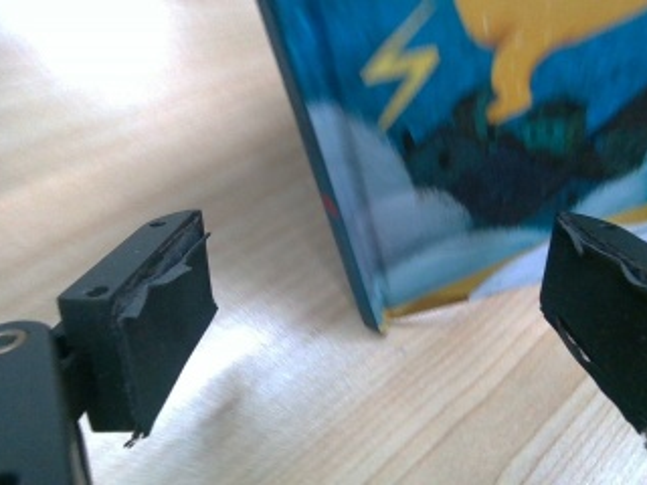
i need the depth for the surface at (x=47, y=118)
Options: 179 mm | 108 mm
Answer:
179 mm
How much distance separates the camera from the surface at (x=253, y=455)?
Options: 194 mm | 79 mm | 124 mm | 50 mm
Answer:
124 mm
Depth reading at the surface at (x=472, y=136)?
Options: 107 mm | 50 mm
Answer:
107 mm
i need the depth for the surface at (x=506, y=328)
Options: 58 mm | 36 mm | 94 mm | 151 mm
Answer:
151 mm
